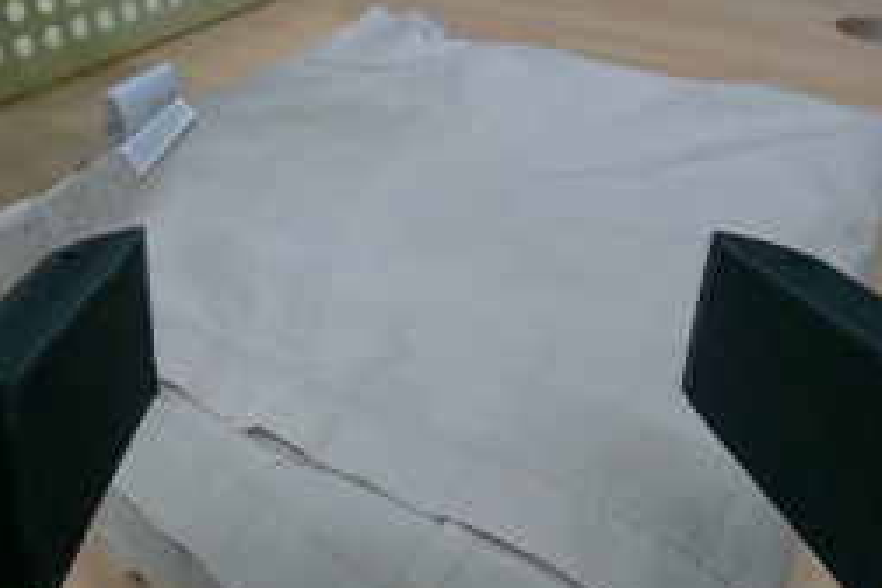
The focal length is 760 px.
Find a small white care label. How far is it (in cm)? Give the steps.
Position in the image: (159, 113)
Endpoints: (131, 78), (167, 150)
Size in the image = sqrt((167 - 131)^2 + (150 - 78)^2) = 80 px
Real size: about 2.2 cm
Distance from the camera = focal length * real size / size in the image = 760 * 2.2 / 80 = 20.9 cm
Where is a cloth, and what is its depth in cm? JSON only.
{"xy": [435, 474], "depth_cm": 13.4}
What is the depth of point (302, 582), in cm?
11.8
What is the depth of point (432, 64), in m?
0.26
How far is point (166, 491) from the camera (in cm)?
13.4
